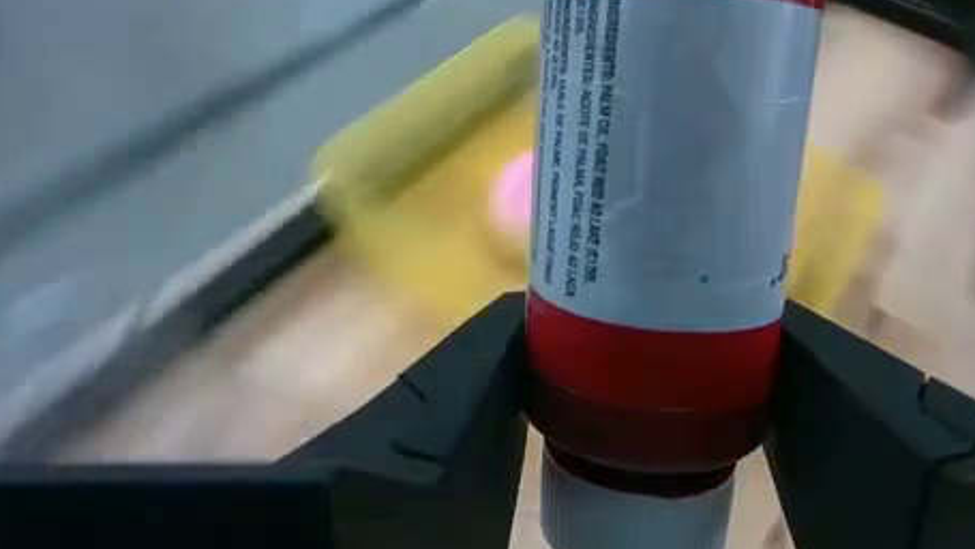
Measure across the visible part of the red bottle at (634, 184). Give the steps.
Real span: about 3.0 cm
Opposite edges: (534, 179), (795, 193)
Span in pixels = sqrt((795 - 534)^2 + (193 - 179)^2) = 261 px
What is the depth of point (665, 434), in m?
0.079
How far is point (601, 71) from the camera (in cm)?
7.5
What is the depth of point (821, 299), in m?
0.360
